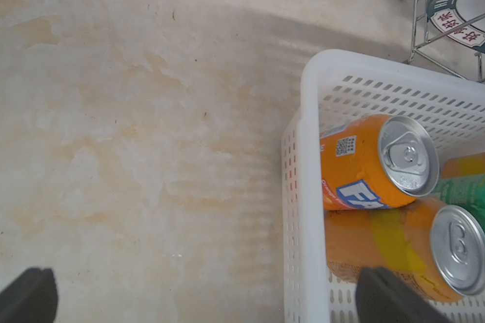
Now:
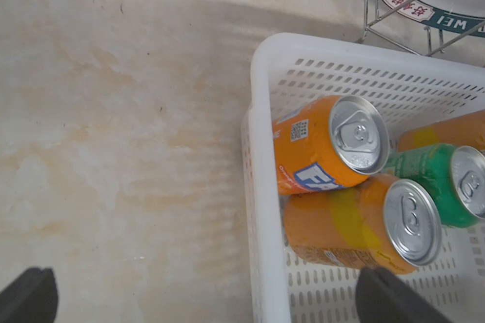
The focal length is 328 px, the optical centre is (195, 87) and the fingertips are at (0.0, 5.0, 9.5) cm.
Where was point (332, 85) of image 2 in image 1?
[378, 105]
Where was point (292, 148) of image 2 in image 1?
[337, 163]
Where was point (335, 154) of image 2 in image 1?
[383, 173]
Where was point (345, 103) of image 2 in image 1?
[395, 123]
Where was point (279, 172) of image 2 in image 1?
[323, 186]
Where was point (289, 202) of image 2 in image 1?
[327, 218]
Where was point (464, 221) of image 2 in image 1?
out of view
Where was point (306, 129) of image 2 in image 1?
[353, 145]
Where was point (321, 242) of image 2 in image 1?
[358, 260]
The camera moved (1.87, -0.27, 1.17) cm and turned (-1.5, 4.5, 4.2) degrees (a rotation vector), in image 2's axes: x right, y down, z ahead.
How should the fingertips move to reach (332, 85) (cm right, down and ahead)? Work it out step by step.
In image 1: (378, 105)
Lens distortion: small
Corrected for the turn = (378, 105) rotated by (1.5, -4.5, -4.2) degrees = (346, 84)
Disparity in x = 346 - 332 = 14 px
Pixels from centre = 346 - 195 = 151 px
Depth = (focal length · move right - pixels from centre · move ahead) / disparity = (328 · 1.87 - 151 · 1.17) / 14 = (613.36 - 176.67) / 14 = 436.69 / 14 = 31.2 cm
Right of the camera = (x - centre x) · depth / focal length = (332 - 195) · 31.2 / 328 = 13.0 cm
Down from the camera = (y - centre y) · depth / focal length = (85 - 87) · 31.2 / 328 = -0.2 cm
From the fingertips = (right, down, depth) - fingertips = (13.0, -0.2, 31.2) - (0.0, 5.0, 9.5) = (13.0, -5.2, 21.7) cm
Between the fingers? no
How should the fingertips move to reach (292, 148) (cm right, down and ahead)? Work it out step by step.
In image 1: (337, 163)
Lens distortion: small
Corrected for the turn = (337, 163) rotated by (1.5, -4.5, -4.2) degrees = (311, 143)
Disparity in x = 311 - 292 = 19 px
Pixels from centre = 311 - 195 = 116 px
Depth = (focal length · move right - pixels from centre · move ahead) / disparity = (328 · 1.87 - 116 · 1.17) / 19 = (613.36 - 135.72) / 19 = 477.64 / 19 = 25.1 cm
Right of the camera ≈ 7.4 cm
Down from the camera ≈ 4.3 cm
From the fingertips = (right, down, depth) - fingertips = (7.4, 4.3, 25.1) - (0.0, 5.0, 9.5) = (7.4, -0.7, 15.6) cm
Between the fingers? no
